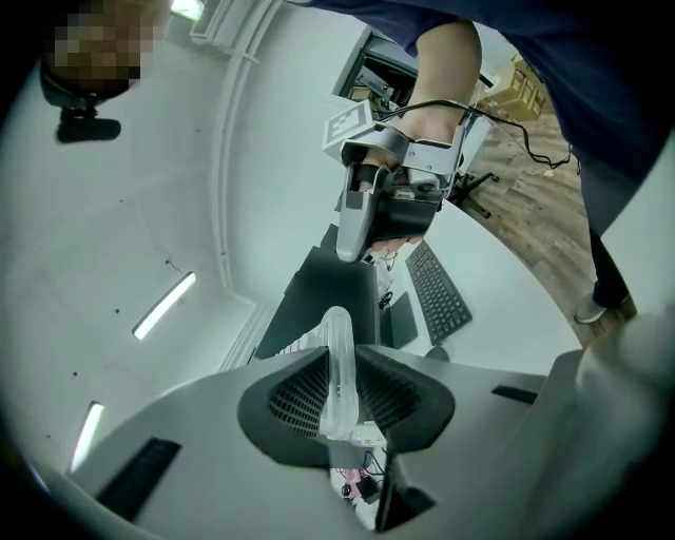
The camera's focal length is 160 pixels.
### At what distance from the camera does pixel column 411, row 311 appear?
~0.53m.

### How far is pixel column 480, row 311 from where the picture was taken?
~0.28m.

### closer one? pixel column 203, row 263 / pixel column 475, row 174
Pixel column 475, row 174.

